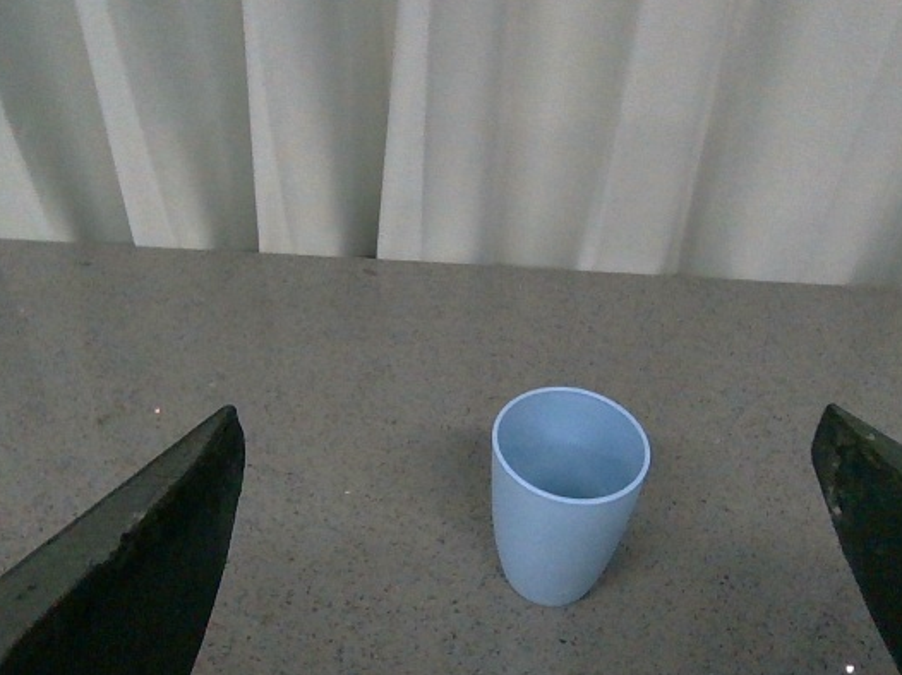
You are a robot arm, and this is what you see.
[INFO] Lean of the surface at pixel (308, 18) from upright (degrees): 4 deg
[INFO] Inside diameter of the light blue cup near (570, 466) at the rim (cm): 8 cm
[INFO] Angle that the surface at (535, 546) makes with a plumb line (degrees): 8 deg
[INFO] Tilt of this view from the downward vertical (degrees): 55 deg
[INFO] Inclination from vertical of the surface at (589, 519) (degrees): 7 deg
